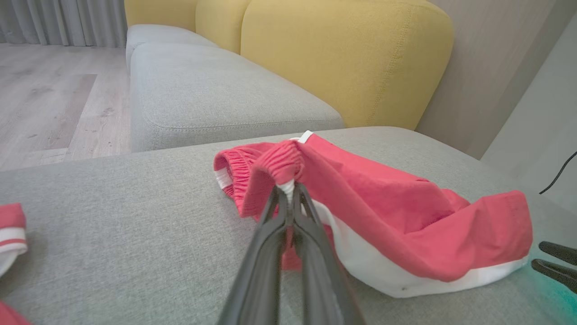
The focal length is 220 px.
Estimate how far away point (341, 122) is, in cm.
68.8
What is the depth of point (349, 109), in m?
0.72
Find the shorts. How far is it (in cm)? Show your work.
Position in the image: (388, 211)
Opposite edges: (216, 175), (523, 263)
Size in pixels = √((523 - 216)² + (263 - 175)²) = 319 px
Real size ≈ 31.6 cm
Distance = focal length × real size / size in pixels = 220 × 31.6 / 319 = 21.8 cm
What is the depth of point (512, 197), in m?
0.21
